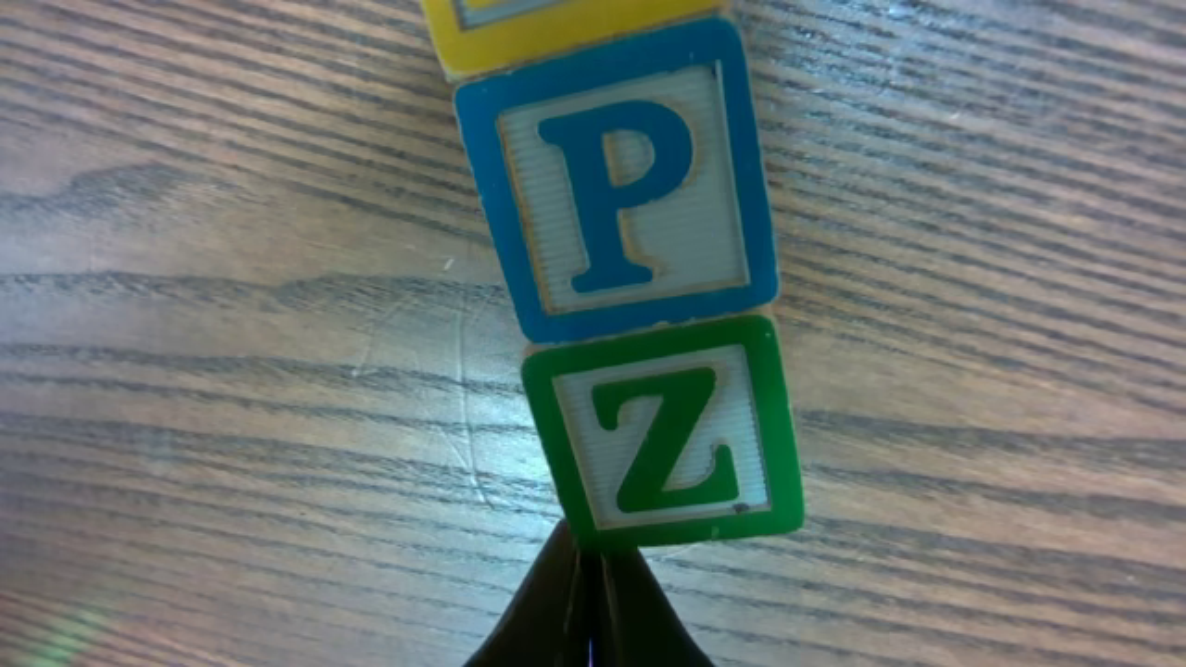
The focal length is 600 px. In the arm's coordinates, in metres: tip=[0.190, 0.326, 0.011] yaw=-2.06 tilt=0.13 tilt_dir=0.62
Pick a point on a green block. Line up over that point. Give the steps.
Green block: at (660, 404)
Spot straight below the gripper: (599, 480)
Error right in the image ~ 0.010 m
Error up in the image ~ 0.032 m
Image right, in the arm's axes = (cos(yaw), sin(yaw)) = (cos(-2.06), sin(-2.06)) = (-0.470, -0.883)
Image up, in the arm's axes = (-sin(yaw), cos(yaw)) = (0.883, -0.470)
Move = error right * image right + error up * image up = 0.010 * (-0.470, -0.883) + 0.032 * (0.883, -0.470) = (0.024, -0.024) m
Goal = tip + move = (0.190, 0.326) + (0.024, -0.024) = (0.214, 0.302) m
Distance to move = sqrt(0.024**2 + (-0.024)**2) = 0.034 m
Lined up already (within 0.02 m)? 0.034 >= 0.02, so no
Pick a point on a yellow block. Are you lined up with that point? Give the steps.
Yellow block: at (492, 34)
Spot straight below the gripper: (599, 480)
Error right in the image ~ -0.009 m
Error up in the image ~ 0.074 m
Image right, in the arm's axes = (cos(yaw), sin(yaw)) = (cos(-2.06), sin(-2.06)) = (-0.470, -0.883)
Image up, in the arm's axes = (-sin(yaw), cos(yaw)) = (0.883, -0.470)
Move = error right * image right + error up * image up = -0.009 * (-0.470, -0.883) + 0.074 * (0.883, -0.470) = (0.070, -0.027) m
Goal = tip + move = (0.190, 0.326) + (0.070, -0.027) = (0.260, 0.299) m
Distance to move = sqrt(0.070**2 + (-0.027)**2) = 0.075 m
Lined up (within 0.02 m)? 0.075 >= 0.02, so no
